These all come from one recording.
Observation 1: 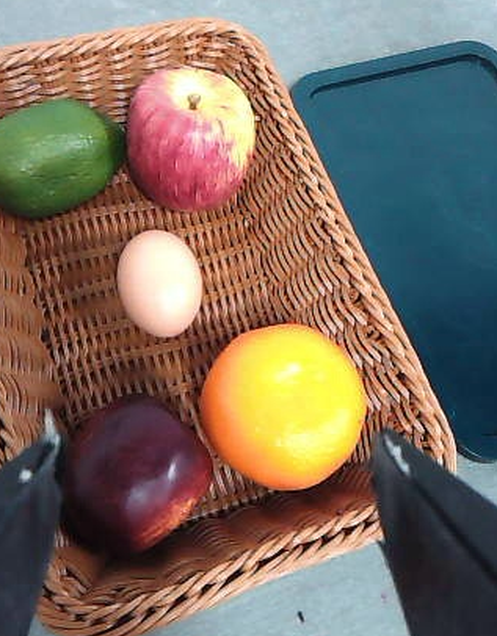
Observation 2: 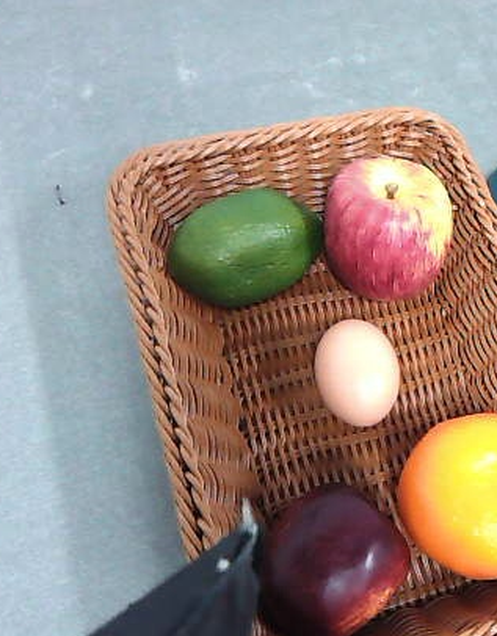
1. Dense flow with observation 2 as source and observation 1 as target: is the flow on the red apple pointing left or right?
left
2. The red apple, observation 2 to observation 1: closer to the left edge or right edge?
left edge
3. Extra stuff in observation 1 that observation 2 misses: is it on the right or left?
right
